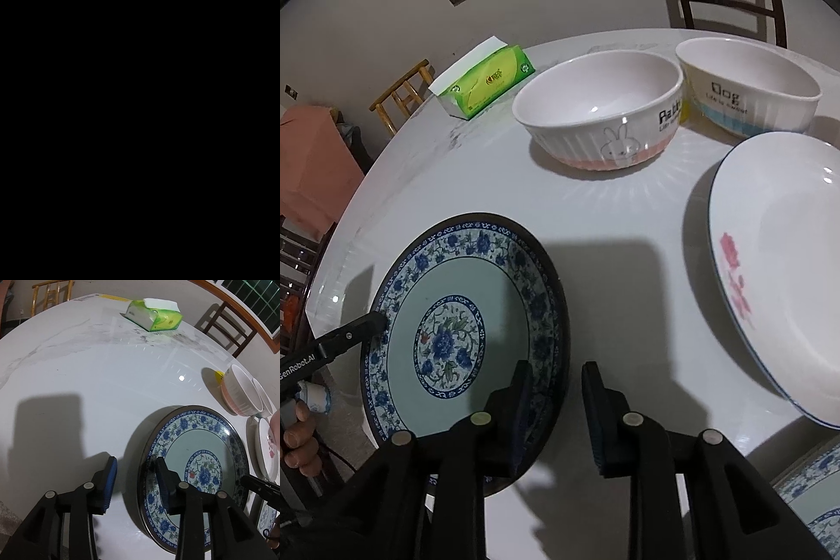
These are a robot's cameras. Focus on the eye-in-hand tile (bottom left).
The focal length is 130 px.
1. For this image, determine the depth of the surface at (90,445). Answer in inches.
5.0
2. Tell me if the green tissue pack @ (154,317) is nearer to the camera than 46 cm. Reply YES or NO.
YES
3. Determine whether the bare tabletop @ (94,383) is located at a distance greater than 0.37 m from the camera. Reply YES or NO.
NO
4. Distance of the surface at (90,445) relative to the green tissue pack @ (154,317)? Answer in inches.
11.6
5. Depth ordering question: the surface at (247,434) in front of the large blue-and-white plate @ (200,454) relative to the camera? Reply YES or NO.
NO
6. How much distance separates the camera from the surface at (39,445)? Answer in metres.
0.109
